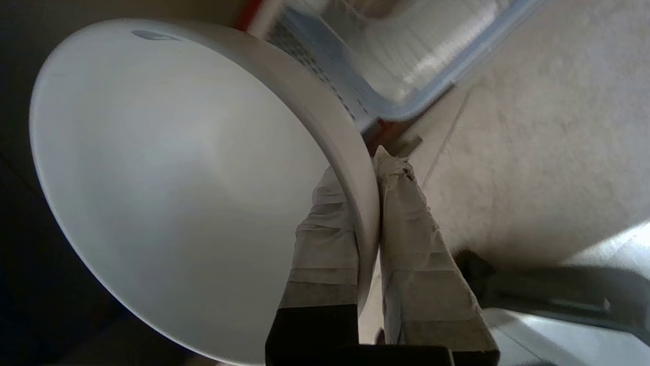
Locate the dish and estimate the distance from the camera (metres). Write 'absent' for anything that's not in the picture. column 174, row 178, 0.125 metres
From the camera's point of view, which is nearer: the spot at column 568, row 273 or the spot at column 167, row 187? The spot at column 167, row 187
the depth at the spot at column 608, row 306? ~0.411 metres
